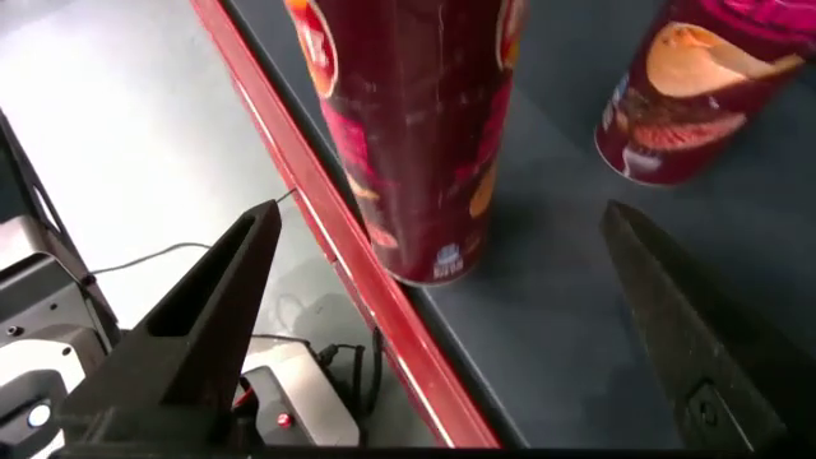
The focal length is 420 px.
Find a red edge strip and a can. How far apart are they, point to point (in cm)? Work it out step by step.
Red edge strip: at (440, 393), depth ≈ 21.3 cm
Can: at (723, 51), depth ≈ 16.6 cm
Gap in the image plane ≈ 19.0 cm
Depth gap = 21.3 - 16.6 = 4.7 cm
Straight-line distance = sqrt(gap in the image plane^2 + depth gap^2) = sqrt(19.0^2 + 4.7^2) = 19.6 cm
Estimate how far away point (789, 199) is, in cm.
22.9
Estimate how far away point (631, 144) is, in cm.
23.1
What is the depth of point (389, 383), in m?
1.06
